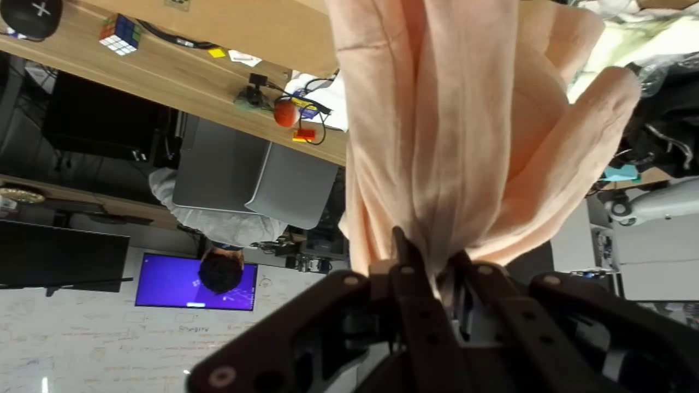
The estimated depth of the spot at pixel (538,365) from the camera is 0.08 m.
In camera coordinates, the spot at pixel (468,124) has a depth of 0.13 m.
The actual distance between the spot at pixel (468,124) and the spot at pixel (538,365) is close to 0.08 m.
